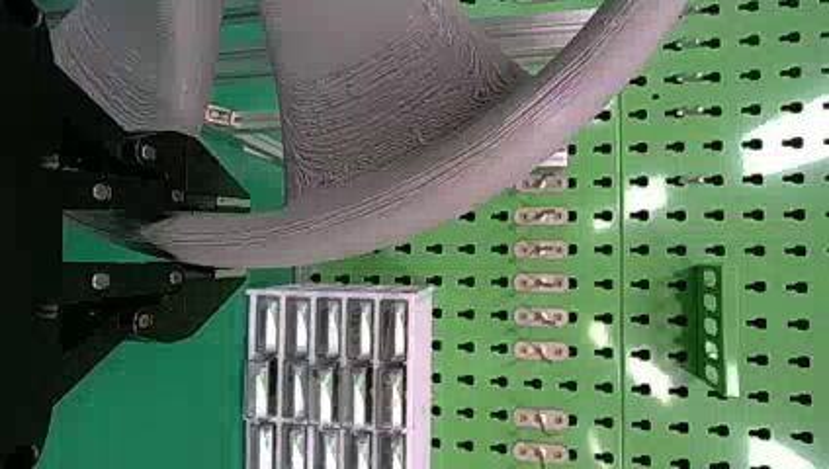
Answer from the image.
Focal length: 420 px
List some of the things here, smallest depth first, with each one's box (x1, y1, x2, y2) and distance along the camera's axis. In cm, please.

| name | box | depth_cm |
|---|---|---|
| silver metal part | [377, 367, 407, 430] | 49.5 |
| silver metal part | [311, 365, 340, 424] | 50.1 |
| silver metal part | [379, 301, 409, 360] | 50.5 |
| silver metal part | [346, 299, 373, 360] | 51.3 |
| silver metal part | [315, 299, 342, 360] | 52.0 |
| silver metal part | [284, 362, 309, 420] | 52.0 |
| silver metal part | [285, 297, 311, 358] | 53.1 |
| silver metal part | [256, 297, 280, 356] | 54.4 |
| silver metal part | [514, 408, 569, 432] | 61.3 |
| silver metal part | [514, 342, 569, 362] | 62.1 |
| silver metal part | [514, 307, 569, 328] | 62.5 |
| silver metal part | [514, 274, 569, 293] | 62.7 |
| silver metal part | [514, 170, 567, 193] | 62.8 |
| silver metal part | [514, 240, 569, 260] | 63.1 |
| silver metal part | [514, 207, 569, 227] | 63.3 |

